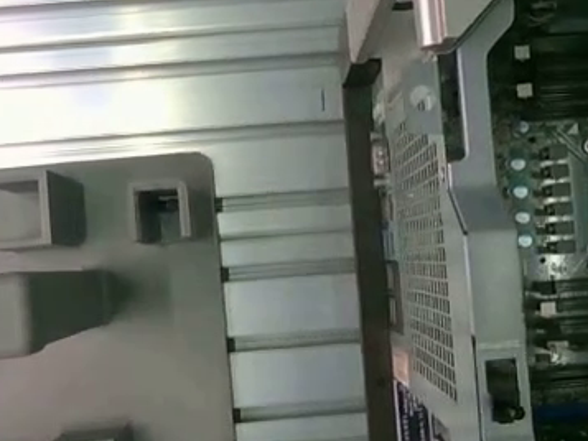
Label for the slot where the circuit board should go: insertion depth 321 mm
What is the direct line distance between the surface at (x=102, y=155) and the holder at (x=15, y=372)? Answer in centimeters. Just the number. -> 12.9
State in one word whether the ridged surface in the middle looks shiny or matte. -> Shiny
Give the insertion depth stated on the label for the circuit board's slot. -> 321 mm
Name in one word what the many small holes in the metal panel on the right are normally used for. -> Ventilation
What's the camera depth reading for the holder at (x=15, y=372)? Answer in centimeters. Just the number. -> 35.4
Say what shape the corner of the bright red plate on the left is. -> Rounded, but the plate is grey, not red.
